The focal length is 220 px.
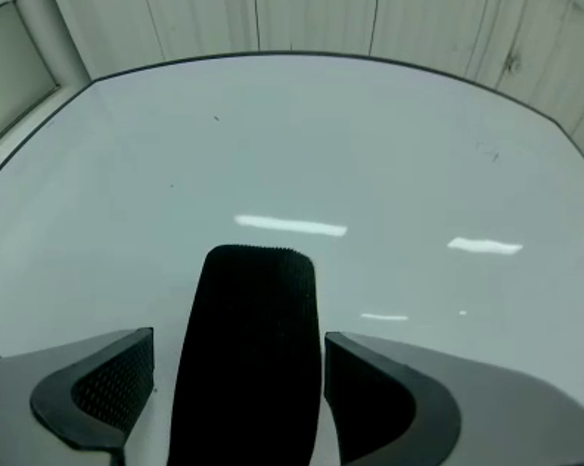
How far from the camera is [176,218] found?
14.1cm

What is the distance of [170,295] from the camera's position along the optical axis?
0.367ft

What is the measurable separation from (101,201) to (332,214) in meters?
0.190

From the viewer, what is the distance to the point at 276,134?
202mm

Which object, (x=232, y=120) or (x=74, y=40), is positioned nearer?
(x=232, y=120)

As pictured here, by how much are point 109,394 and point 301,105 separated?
0.938 feet

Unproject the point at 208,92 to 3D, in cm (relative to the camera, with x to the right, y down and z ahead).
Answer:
(-10.6, -19.5, 25.6)

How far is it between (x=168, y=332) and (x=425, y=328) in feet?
0.454

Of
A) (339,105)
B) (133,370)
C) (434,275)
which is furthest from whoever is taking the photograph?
(339,105)

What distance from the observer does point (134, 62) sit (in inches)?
38.66

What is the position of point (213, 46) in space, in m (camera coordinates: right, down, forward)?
(-0.405, -1.110, 1.009)

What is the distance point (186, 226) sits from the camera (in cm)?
13.9

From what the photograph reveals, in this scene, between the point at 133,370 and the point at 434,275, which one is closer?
the point at 133,370

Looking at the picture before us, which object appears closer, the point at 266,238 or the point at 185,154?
the point at 266,238

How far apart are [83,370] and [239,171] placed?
0.160m

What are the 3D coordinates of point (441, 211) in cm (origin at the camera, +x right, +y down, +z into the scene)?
(11.5, -1.5, 16.3)

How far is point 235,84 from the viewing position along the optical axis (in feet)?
0.881

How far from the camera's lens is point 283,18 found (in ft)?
3.023

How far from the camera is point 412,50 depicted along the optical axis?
1.093 m

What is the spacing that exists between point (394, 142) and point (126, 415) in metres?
0.271

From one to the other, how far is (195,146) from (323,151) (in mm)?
119

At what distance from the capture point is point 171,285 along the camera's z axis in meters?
0.116

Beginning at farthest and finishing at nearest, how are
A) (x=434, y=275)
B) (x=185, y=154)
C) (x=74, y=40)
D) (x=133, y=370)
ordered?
1. (x=74, y=40)
2. (x=185, y=154)
3. (x=434, y=275)
4. (x=133, y=370)
